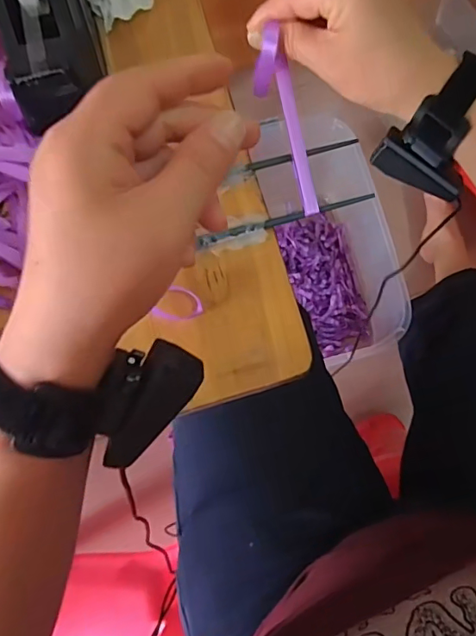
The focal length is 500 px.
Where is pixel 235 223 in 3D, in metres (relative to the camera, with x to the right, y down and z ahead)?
(0.002, -0.070, 0.379)

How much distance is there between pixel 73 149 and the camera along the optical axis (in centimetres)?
20.2

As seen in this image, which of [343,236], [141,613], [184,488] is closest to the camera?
[184,488]

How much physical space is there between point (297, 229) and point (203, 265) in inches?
30.64

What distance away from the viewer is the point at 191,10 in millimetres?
435

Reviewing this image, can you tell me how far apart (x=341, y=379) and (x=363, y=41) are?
81.1 centimetres

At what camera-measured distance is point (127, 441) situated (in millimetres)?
276

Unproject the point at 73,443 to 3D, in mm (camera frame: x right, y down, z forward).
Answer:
(-69, 55, 230)

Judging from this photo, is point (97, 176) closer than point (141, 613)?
Yes

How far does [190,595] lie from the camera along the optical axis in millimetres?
465

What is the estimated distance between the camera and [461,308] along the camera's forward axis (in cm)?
74.7

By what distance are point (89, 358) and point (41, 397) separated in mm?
24

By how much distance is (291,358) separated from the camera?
1.138 feet

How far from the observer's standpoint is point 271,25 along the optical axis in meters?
0.334

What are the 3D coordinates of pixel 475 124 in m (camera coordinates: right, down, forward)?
(0.150, -0.122, 0.295)

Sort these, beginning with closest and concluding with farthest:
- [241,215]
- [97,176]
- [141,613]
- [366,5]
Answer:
[97,176]
[366,5]
[241,215]
[141,613]

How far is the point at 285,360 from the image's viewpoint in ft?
1.138

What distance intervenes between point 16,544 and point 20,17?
33.9 centimetres

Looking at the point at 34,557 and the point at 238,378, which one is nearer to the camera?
the point at 34,557

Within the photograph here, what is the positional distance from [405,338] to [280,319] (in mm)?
514

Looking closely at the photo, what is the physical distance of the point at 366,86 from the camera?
31.8 cm

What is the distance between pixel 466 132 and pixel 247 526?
36.5 cm

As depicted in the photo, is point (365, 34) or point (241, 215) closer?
point (365, 34)
